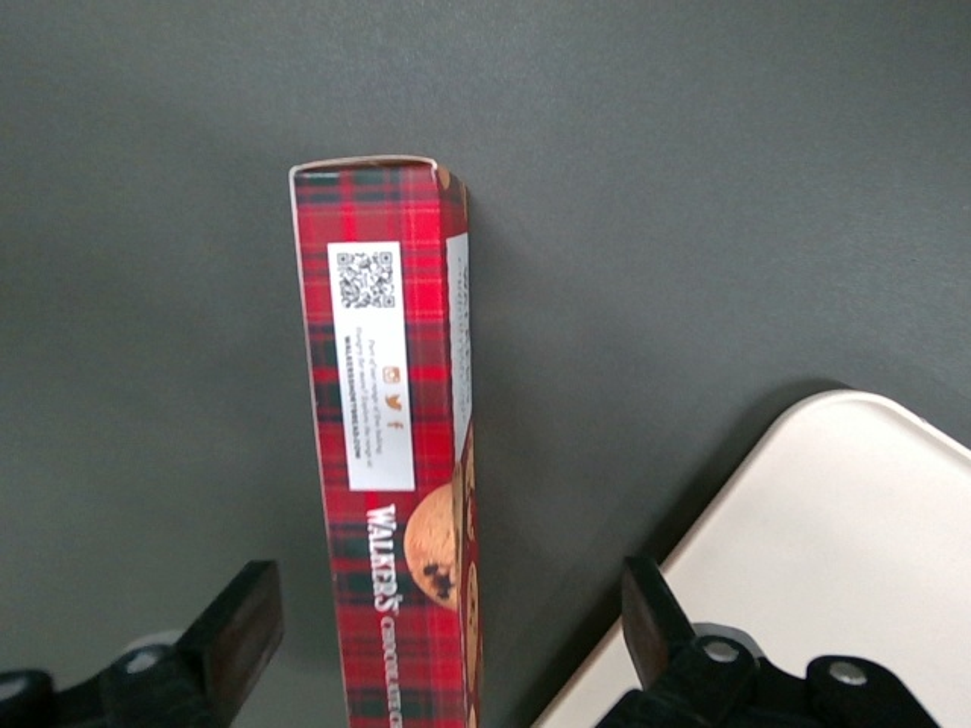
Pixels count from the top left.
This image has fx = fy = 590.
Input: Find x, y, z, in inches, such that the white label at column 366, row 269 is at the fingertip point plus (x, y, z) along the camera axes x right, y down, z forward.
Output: [-0.8, -3.1, -0.3]
